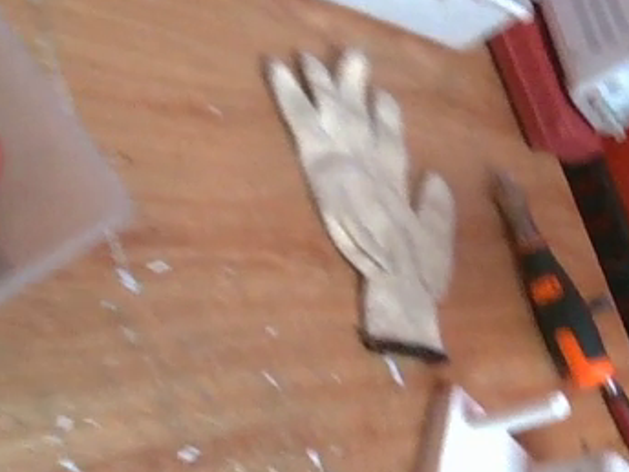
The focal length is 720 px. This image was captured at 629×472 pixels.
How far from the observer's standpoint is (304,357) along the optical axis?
36.7 centimetres

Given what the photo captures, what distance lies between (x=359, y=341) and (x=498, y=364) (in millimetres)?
144

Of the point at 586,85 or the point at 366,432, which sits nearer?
the point at 366,432

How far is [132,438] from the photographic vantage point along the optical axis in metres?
0.28

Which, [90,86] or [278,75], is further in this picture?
[278,75]

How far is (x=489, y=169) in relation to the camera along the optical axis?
61.7 cm

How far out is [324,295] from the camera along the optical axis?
1.303ft

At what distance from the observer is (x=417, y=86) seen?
58.3 cm

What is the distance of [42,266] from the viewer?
220 mm

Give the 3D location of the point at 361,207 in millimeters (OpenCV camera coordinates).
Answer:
(29, -17, 446)

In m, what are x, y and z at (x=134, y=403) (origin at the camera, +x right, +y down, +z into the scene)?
(-0.073, 0.068, 0.286)

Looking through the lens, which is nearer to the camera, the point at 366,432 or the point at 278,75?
the point at 366,432

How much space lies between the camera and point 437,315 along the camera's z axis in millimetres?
469

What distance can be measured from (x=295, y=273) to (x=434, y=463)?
0.13 m

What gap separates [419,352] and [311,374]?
0.09m

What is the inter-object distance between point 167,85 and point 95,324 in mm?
146

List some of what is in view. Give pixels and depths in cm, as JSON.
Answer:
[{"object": "table", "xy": [253, 324], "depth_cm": 35.0}, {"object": "work glove", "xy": [375, 194], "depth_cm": 46.3}, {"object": "orange-handled screwdriver", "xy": [556, 310], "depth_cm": 54.8}]

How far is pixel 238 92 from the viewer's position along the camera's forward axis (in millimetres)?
417
